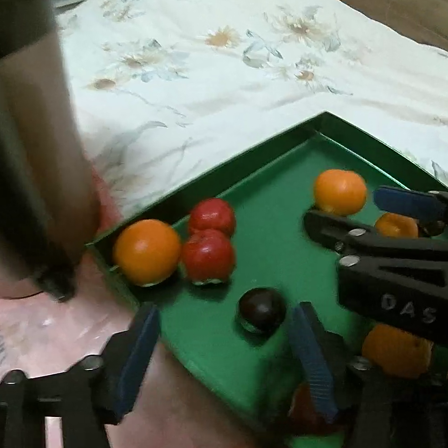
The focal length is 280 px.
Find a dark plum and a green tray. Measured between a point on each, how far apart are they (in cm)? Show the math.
Dark plum: at (262, 310), depth ~ 14.4 cm
Green tray: at (271, 175), depth ~ 25.1 cm
Offset across the image ~ 9.8 cm
Depth offset = 25.1 - 14.4 = 10.7 cm
Total distance = sqrt(offset across the image**2 + depth offset**2) = sqrt(9.8**2 + 10.7**2) = 14.5 cm
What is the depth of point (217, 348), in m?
0.151
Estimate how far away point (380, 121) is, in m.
0.346
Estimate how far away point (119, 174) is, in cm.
23.6
